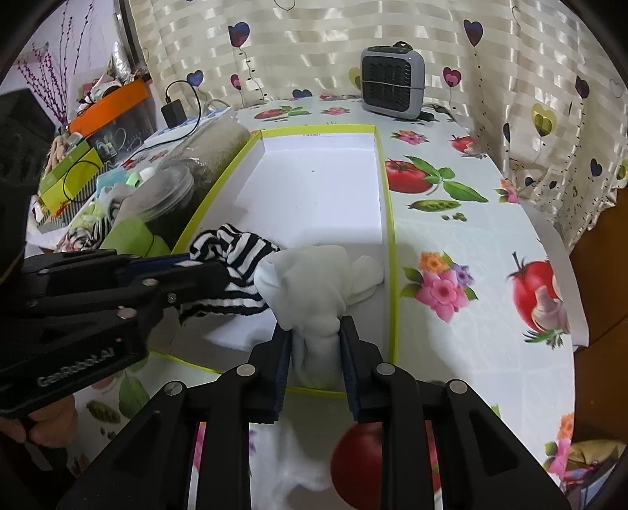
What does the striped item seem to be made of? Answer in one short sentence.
It seems to be made of soft fabric.
Depth to the floral tablecloth at (471, 235), please. Report lengths in mm. Leave out the unit.
173
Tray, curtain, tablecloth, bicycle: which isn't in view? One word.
Bicycle
Would you say the surface at (450, 193) sits under 85 mm away from the camera? Answer yes or no.
no
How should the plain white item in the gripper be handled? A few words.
Pinch firmly, then lift gently
How far away does the surface at (357, 77) sit from the point where this was shot, in mm? Leave out the unit.
416
